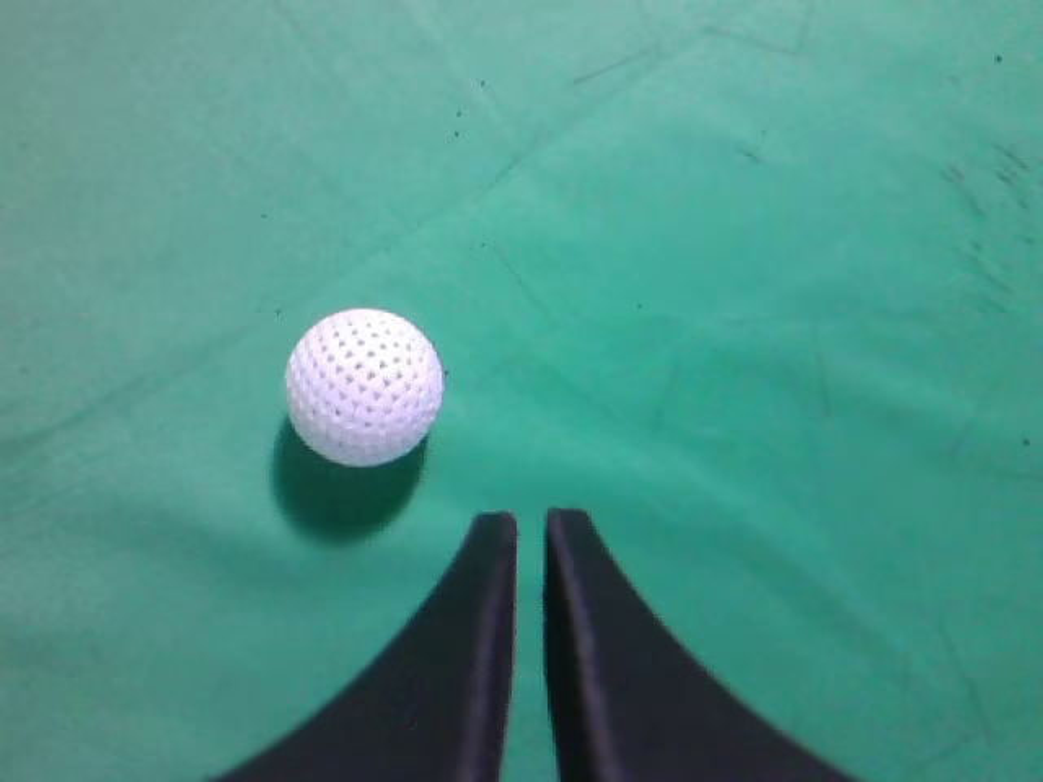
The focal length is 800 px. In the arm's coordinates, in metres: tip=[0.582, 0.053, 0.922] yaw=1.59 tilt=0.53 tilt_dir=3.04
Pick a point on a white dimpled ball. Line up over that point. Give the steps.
White dimpled ball: pixel (364, 370)
Going straight down, the gripper lands at: (502, 533)
Offset right in the picture: about -0.035 m
Offset up in the picture: about 0.041 m
Picture right, in the arm's axes = (cos(yaw), sin(yaw)) = (cos(1.59), sin(1.59)) = (-0.019, 1.000)
Picture up, in the arm's axes = (-sin(yaw), cos(yaw)) = (-1.000, -0.019)
Move = offset right * picture right + offset up * picture up = -0.035 * (-0.019, 1.000) + 0.041 * (-1.000, -0.019) = (-0.040, -0.036) m
New position = tip + move = (0.582, 0.053) + (-0.040, -0.036) = (0.542, 0.017) m
Length of the move = sqrt((-0.040)^2 + (-0.036)^2) = 0.054 m
Lined up before the move (within 0.02 m)? 0.054 >= 0.02, so no
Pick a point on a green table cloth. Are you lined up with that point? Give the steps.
Green table cloth: pixel (711, 248)
Going straight down, the gripper lands at: (502, 533)
Offset right in the picture: about 0.062 m
Offset up in the picture: about 0.086 m
Picture right, in the arm's axes = (cos(yaw), sin(yaw)) = (cos(1.59), sin(1.59)) = (-0.019, 1.000)
Picture up, in the arm's axes = (-sin(yaw), cos(yaw)) = (-1.000, -0.019)
Move = offset right * picture right + offset up * picture up = 0.062 * (-0.019, 1.000) + 0.086 * (-1.000, -0.019) = (-0.087, 0.060) m
New position = tip + move = (0.582, 0.053) + (-0.087, 0.060) = (0.495, 0.113) m
Length of the move = sqrt((-0.087)^2 + 0.060^2) = 0.106 m
Lined up (within 0.02 m)? 0.106 >= 0.02, so no
